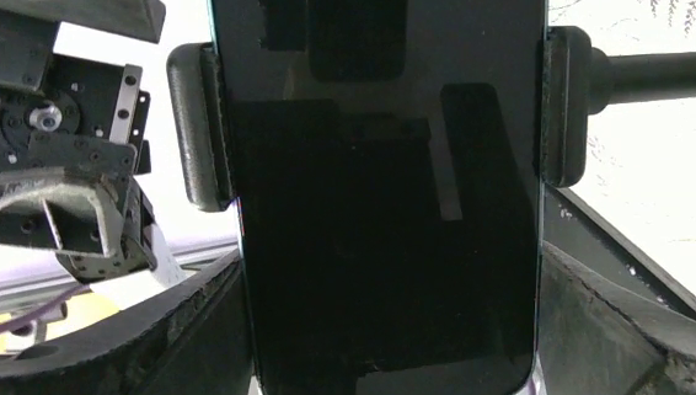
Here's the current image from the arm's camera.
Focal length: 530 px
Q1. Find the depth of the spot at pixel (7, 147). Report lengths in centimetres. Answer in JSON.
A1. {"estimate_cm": 29.6}

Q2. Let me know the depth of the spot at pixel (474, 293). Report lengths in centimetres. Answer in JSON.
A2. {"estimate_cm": 11.8}

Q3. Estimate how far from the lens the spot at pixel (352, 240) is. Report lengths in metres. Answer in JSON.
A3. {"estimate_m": 0.114}

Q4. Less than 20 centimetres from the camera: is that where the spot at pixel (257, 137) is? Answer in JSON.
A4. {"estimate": true}

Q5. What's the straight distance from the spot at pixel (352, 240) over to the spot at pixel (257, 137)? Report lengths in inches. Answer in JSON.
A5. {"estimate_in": 1.1}

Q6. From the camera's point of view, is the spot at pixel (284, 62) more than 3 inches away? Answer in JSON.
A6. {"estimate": true}

